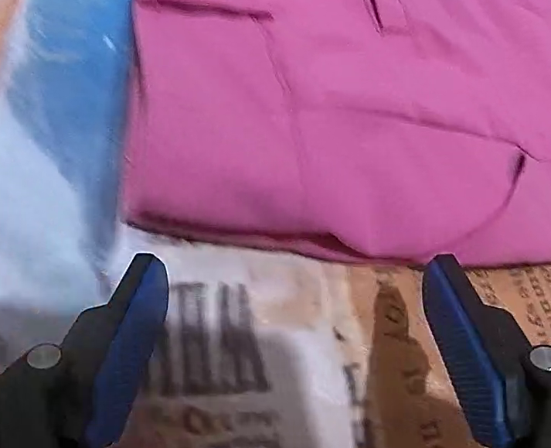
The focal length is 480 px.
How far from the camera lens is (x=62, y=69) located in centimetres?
14.4

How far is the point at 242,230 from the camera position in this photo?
0.437ft

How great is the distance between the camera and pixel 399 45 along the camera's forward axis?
0.608 ft

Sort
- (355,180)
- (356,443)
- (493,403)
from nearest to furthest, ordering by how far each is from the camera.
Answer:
1. (493,403)
2. (356,443)
3. (355,180)

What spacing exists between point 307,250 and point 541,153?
13.0 centimetres

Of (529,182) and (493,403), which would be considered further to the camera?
(529,182)

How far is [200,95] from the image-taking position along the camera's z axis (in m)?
0.138

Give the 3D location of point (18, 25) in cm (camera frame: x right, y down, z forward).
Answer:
(-9.8, -7.0, 14.8)

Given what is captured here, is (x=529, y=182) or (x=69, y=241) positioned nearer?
(x=69, y=241)

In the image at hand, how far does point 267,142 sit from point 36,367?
9.1 cm

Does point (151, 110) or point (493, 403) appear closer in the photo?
point (493, 403)

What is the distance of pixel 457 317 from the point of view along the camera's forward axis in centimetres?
9.4

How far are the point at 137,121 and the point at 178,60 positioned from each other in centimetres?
2.3

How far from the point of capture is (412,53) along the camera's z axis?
18.7 cm

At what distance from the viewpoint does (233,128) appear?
13.8 centimetres

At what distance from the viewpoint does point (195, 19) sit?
0.480 feet

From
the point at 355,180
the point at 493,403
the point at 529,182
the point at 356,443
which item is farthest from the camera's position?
the point at 529,182

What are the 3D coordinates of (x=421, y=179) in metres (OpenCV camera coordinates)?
(0.050, -0.014, 0.157)

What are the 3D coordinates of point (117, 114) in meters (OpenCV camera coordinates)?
(-0.050, -0.033, 0.141)

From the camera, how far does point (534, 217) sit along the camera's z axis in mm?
167

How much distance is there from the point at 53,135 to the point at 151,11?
0.052m

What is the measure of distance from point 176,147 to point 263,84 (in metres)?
0.036

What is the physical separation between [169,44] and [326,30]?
63 millimetres
